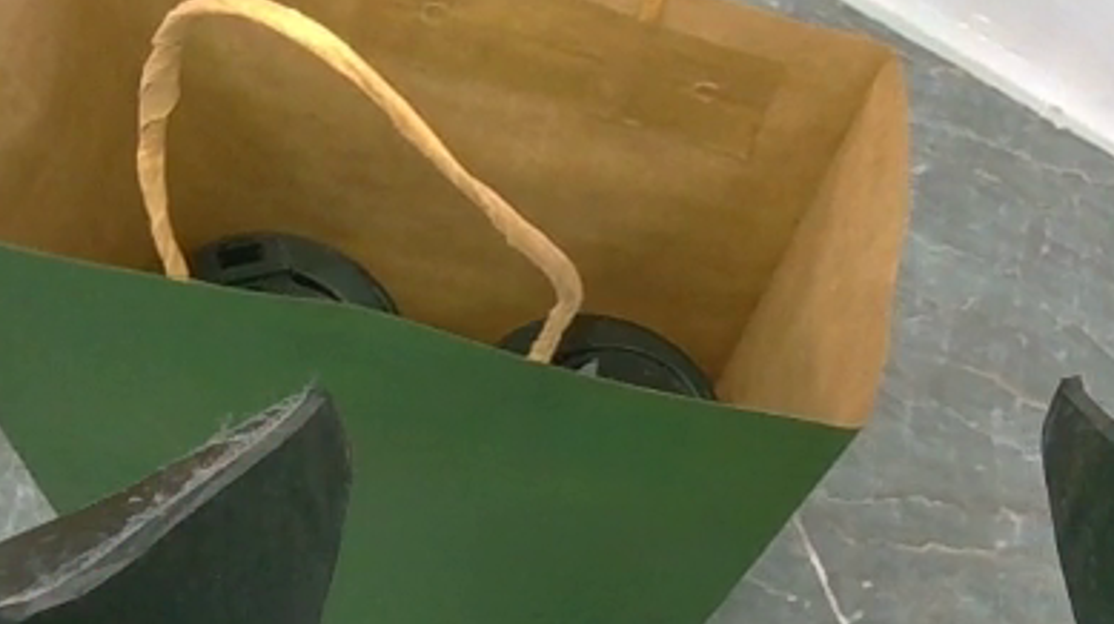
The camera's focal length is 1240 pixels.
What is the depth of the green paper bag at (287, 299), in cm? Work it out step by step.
True size ≈ 24.0 cm
Endpoints: (21, 454), (777, 16)
Size in the image = sqrt((777 - 21)^2 + (454 - 16)^2) = 874 px
Distance from the camera = focal length * true size / size in the image = 1240 * 24.0 / 874 = 34.1 cm
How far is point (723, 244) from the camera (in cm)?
40.0
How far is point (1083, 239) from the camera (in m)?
0.67
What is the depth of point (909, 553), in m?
0.55
